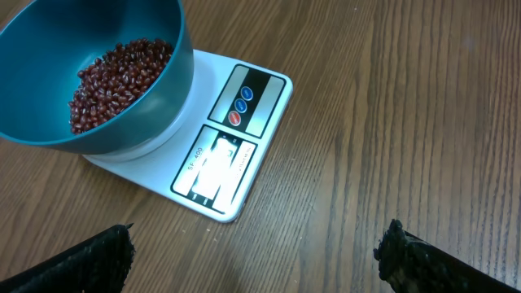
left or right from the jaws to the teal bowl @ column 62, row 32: Left.
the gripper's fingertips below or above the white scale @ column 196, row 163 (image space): Below.
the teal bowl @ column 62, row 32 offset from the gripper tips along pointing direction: 0.20m.
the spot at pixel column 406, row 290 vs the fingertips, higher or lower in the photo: Lower.
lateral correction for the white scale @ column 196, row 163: Left.
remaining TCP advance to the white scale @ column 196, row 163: 0.13m.
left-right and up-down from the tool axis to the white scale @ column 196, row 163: Left by 0.06m, then down by 0.05m.
